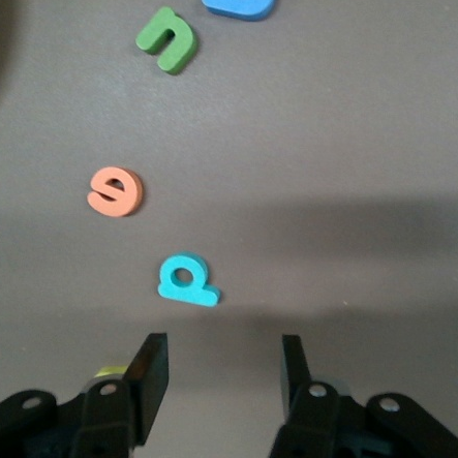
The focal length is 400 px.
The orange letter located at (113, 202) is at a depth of 20.4 cm.
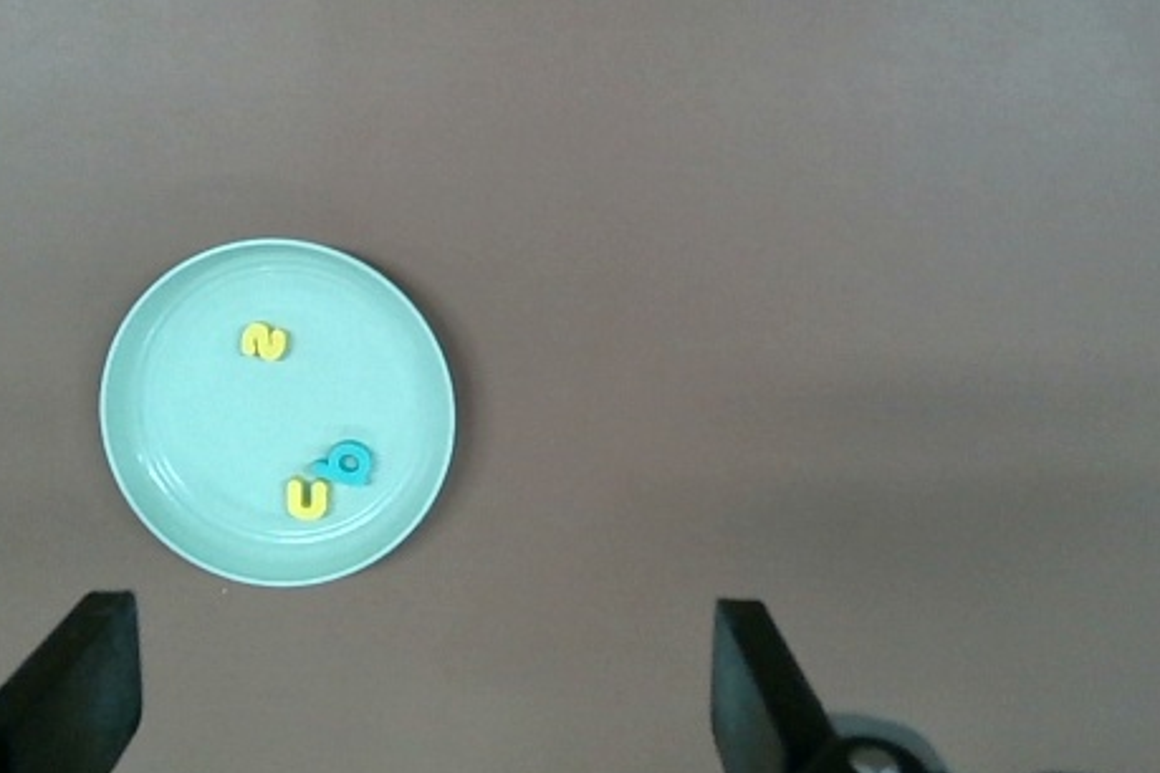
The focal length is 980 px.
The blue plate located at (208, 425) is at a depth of 56.7 cm.
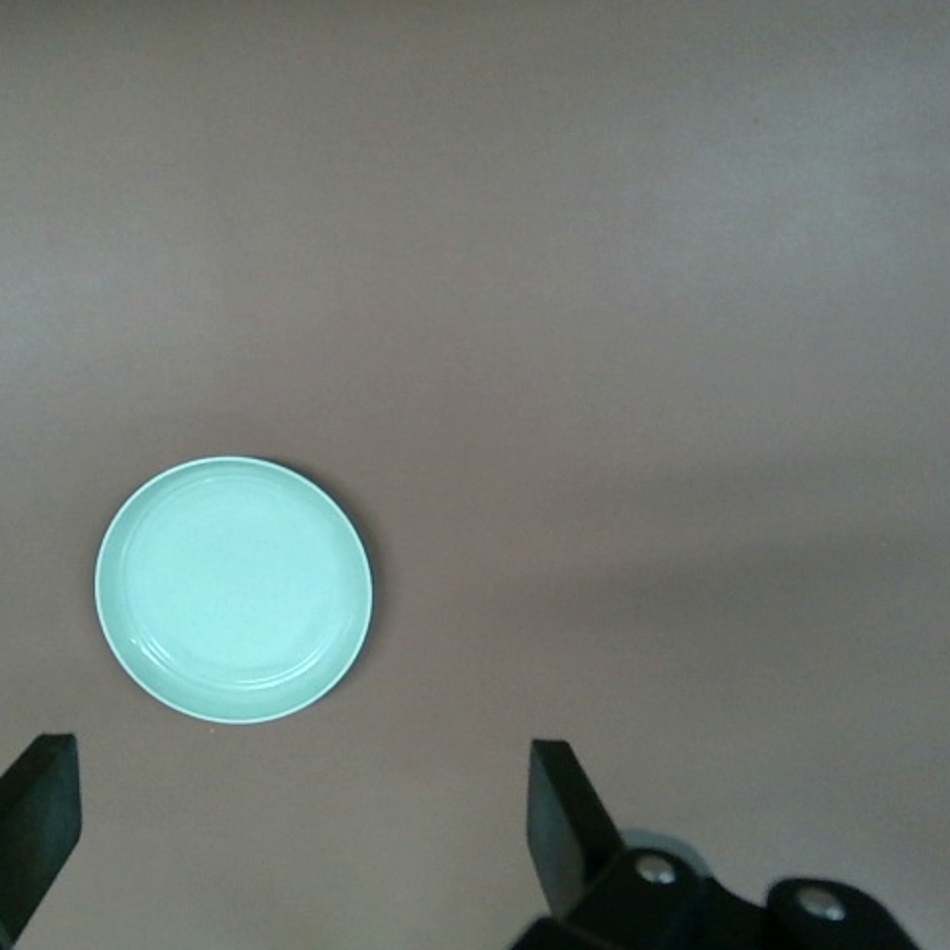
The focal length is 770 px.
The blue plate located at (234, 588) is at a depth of 56.9 cm.
